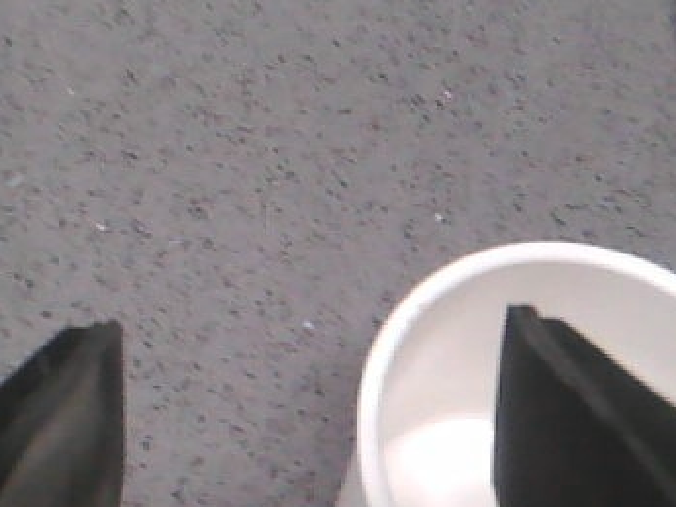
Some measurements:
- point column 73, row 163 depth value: 0.313 m.
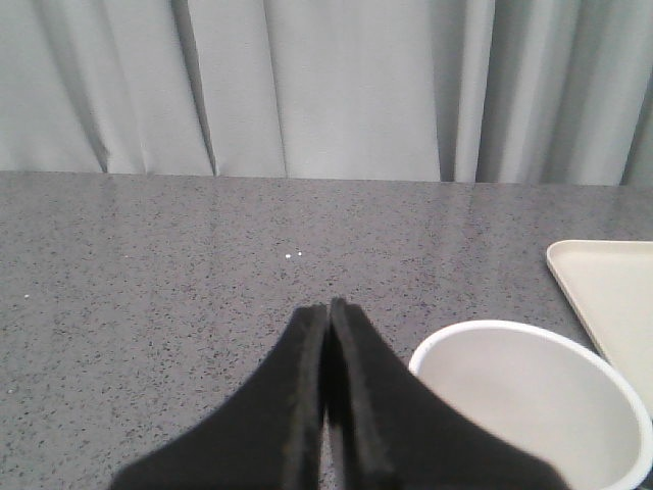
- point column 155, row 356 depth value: 0.336 m.
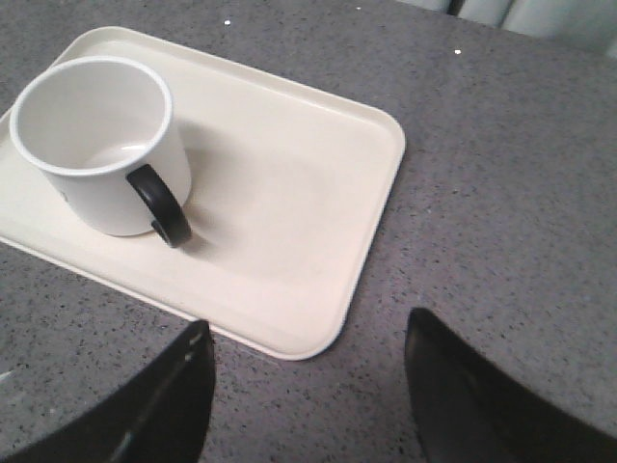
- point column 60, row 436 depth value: 0.069 m.
